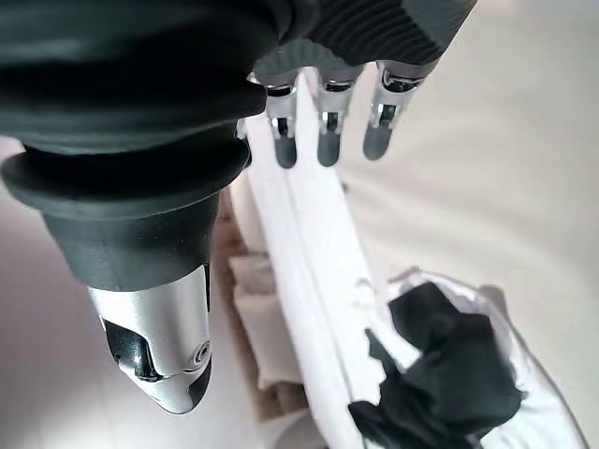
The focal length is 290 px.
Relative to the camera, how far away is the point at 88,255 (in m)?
0.063

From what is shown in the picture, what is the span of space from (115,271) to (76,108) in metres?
0.036

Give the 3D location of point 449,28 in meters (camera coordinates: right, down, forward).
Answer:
(0.047, -0.061, 0.087)

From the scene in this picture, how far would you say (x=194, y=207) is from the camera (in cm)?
6.5

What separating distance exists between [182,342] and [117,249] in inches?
1.45

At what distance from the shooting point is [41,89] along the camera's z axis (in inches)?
1.63

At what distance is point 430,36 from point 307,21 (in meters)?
0.049

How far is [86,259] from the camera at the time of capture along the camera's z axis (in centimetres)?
6.4

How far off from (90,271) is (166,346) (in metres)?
0.029

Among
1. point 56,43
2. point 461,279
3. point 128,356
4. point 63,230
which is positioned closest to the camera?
point 56,43

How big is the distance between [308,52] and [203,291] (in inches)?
3.07

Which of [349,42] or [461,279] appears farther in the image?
[461,279]

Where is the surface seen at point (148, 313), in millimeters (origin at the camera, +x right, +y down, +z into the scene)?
(-35, 19, 75)

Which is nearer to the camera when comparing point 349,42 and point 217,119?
point 217,119

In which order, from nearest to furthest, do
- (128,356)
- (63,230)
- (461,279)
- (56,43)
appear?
(56,43), (63,230), (128,356), (461,279)

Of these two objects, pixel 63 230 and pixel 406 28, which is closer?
pixel 63 230

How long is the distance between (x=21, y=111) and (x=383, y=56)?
10.3 cm

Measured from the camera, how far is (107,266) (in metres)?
0.064

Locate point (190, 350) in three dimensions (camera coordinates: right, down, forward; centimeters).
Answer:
(-2.9, 3.4, 8.9)

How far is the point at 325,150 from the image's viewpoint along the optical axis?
18.2 cm

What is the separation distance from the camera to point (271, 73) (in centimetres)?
10.9

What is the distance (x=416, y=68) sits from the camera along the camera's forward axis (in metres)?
0.121

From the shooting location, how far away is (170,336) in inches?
3.21
